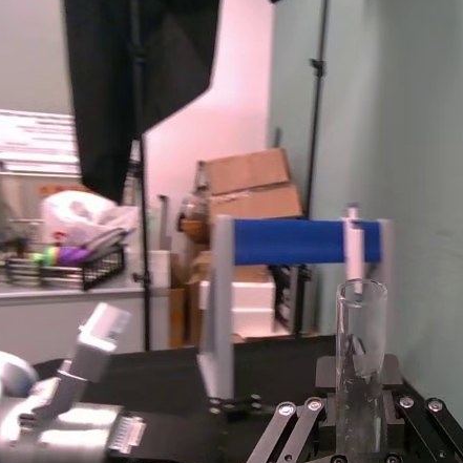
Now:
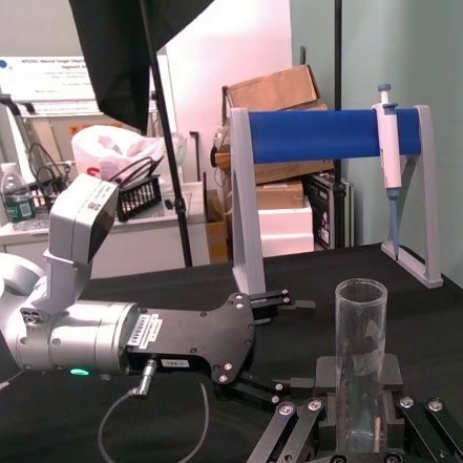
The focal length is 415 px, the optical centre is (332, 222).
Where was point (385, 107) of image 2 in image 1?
[353, 222]
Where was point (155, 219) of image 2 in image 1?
[119, 290]
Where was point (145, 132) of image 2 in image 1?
[119, 203]
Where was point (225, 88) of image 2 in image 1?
[200, 162]
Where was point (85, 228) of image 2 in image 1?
[105, 353]
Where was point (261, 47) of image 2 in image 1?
[238, 123]
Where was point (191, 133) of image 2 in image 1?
[160, 197]
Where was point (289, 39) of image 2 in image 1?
[265, 119]
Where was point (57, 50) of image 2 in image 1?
[35, 106]
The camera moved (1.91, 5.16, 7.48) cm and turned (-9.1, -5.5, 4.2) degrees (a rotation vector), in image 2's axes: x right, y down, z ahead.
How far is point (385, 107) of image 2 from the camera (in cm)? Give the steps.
Same point in image 1: (353, 222)
Lens distortion: small
Without the rotation = (353, 222) rotated by (9.1, 5.5, -4.2) degrees = (391, 152)
Shift in y = 152 - 107 = 45 px
Pixels from centre = 152 - 222 = -70 px
Depth = (focal length * move down - pixels from centre * move ahead) / shift = (415 * 5.16 - (-70) * 7.48) / 45 = (2141.4 - (-523.6)) / 45 = 2665 / 45 = 59.2 cm
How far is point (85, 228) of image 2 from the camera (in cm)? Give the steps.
Same point in image 1: (105, 353)
Lens distortion: small
Without the rotation = (105, 353) rotated by (9.1, 5.5, -4.2) degrees = (169, 293)
Shift in x = 169 - 85 = 84 px
Pixels from centre = 169 - 332 = -163 px
Depth = (focal length * move right - pixels from centre * move ahead) / shift = (415 * 1.91 - (-163) * 7.48) / 84 = (792.65 - (-1219.24)) / 84 = 2011.89 / 84 = 24.0 cm
